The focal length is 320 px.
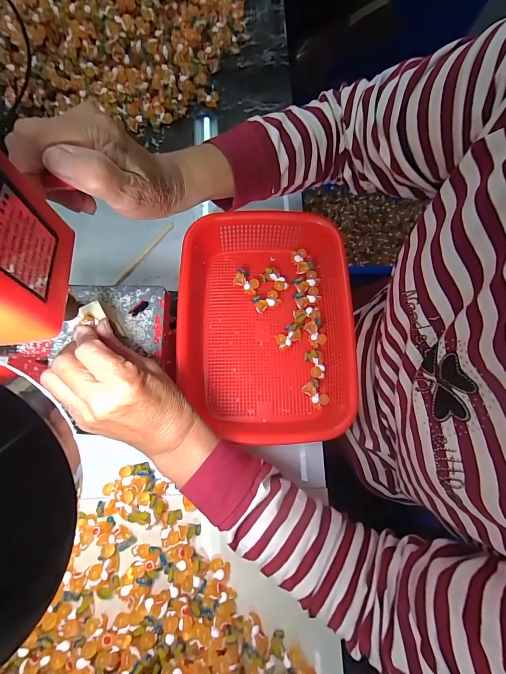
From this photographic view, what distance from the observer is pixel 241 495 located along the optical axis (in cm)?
25.3

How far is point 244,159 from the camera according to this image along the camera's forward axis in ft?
0.962

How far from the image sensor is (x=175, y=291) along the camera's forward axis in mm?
410

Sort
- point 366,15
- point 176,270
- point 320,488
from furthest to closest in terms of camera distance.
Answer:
point 366,15
point 176,270
point 320,488

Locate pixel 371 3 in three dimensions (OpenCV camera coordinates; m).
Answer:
(0.300, -0.843, 0.818)

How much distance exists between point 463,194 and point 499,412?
5.79 inches

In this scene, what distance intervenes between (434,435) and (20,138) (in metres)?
0.314

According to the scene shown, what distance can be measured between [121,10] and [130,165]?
44.8 centimetres

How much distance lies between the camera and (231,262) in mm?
416

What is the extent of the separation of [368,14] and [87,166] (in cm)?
107.5

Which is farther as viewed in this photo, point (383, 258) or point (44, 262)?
point (383, 258)

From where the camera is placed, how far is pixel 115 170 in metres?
0.187

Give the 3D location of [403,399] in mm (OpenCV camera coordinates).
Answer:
(129, 54, 280)

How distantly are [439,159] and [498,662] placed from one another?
0.323 meters

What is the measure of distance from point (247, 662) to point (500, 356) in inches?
14.04

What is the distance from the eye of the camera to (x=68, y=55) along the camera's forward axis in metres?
0.457

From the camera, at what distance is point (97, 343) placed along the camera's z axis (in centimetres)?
23.2

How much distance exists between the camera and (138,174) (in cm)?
20.3

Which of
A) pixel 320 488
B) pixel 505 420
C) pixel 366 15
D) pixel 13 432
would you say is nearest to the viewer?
pixel 13 432

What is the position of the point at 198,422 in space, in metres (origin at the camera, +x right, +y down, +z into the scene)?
(-0.046, 0.071, 0.271)

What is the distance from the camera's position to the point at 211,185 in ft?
0.875

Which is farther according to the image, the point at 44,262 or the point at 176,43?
the point at 176,43
